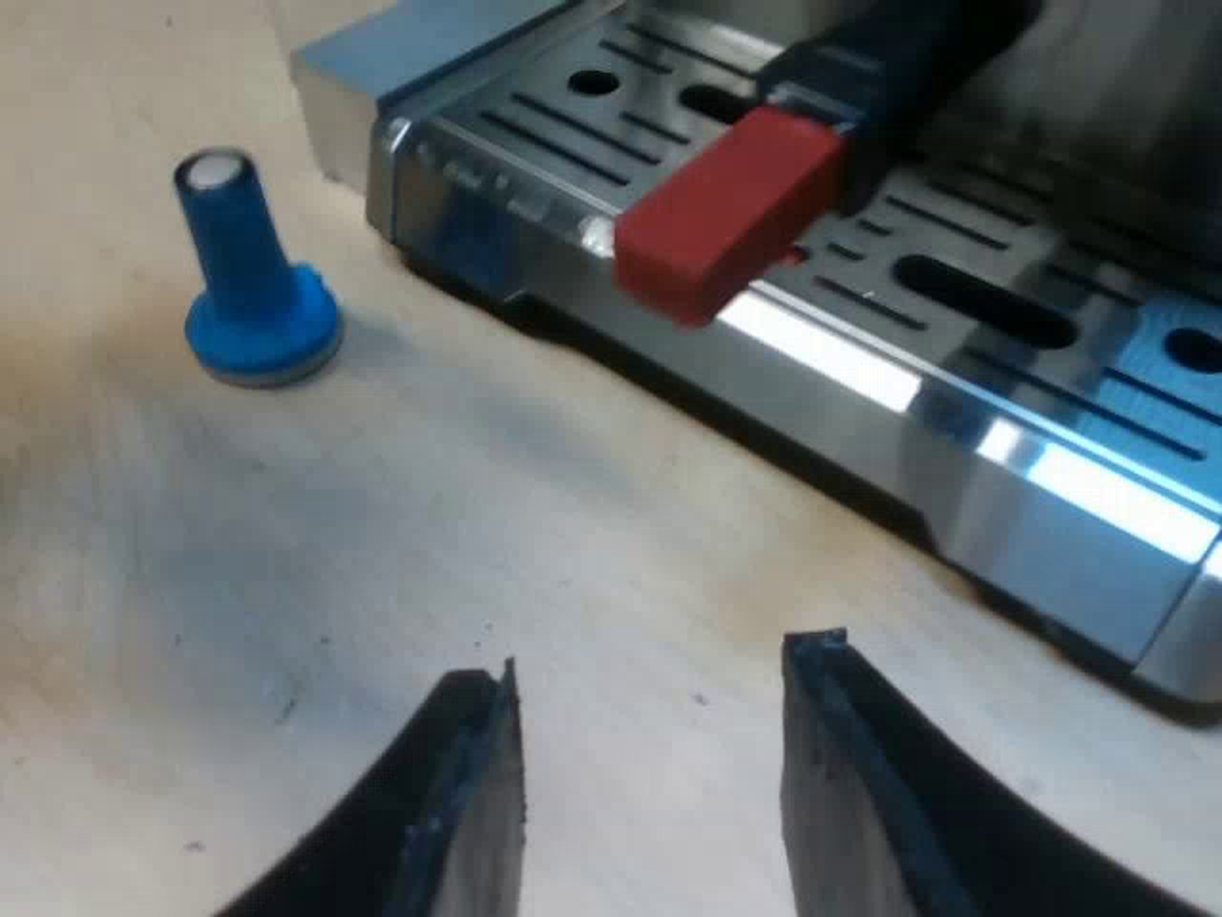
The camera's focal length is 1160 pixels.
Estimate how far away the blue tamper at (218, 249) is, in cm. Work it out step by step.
Physical size: about 7.4 cm
Edges: (174, 176), (296, 379)
Size in pixels = sqrt((296 - 174)^2 + (379 - 176)^2) = 237 px
Distance from the camera = focal length * physical size / size in pixels = 1160 * 7.4 / 237 = 36.2 cm
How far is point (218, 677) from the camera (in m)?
0.321
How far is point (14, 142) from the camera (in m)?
0.501
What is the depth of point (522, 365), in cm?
40.4
